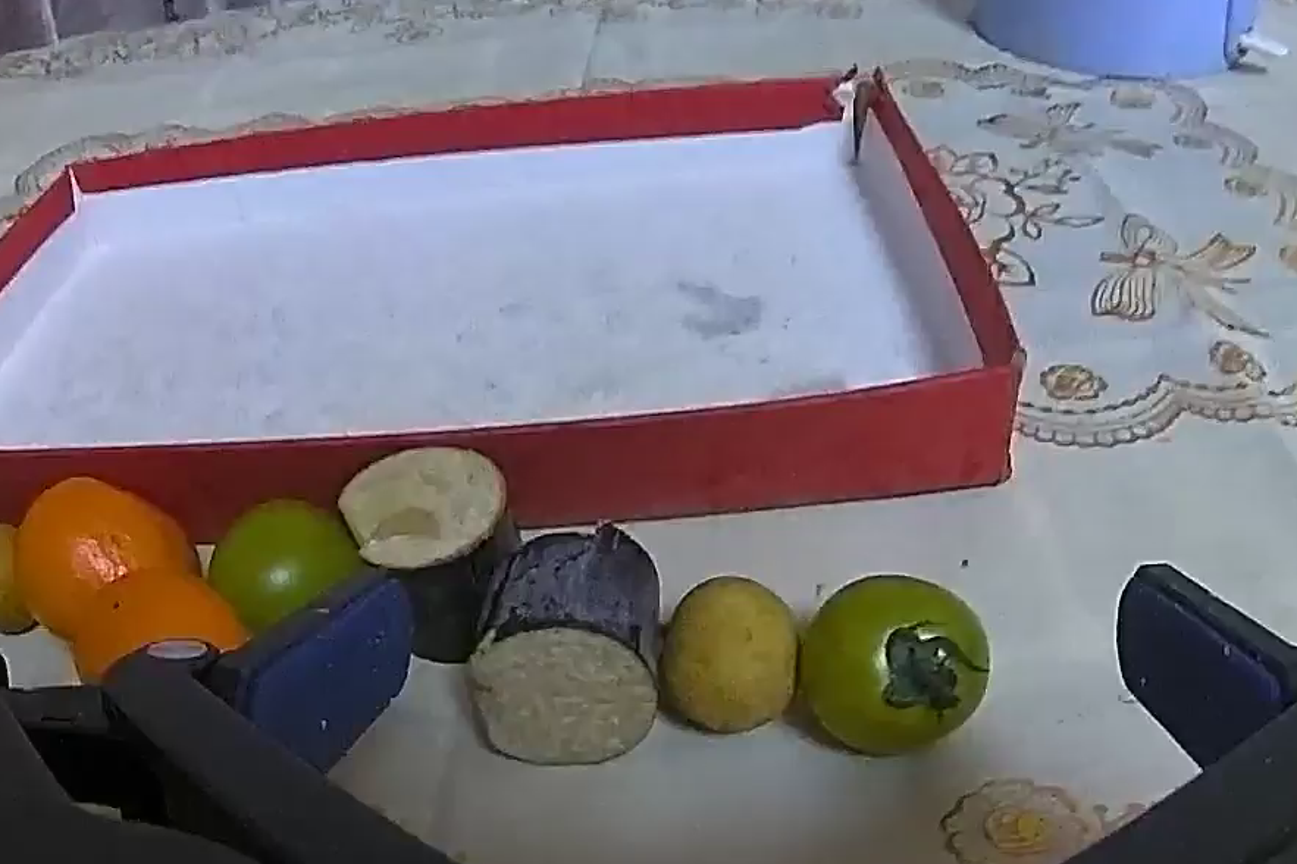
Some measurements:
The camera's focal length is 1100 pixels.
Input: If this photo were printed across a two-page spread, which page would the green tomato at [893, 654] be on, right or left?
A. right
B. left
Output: A. right
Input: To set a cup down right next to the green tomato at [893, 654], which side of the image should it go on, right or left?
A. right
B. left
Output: A. right
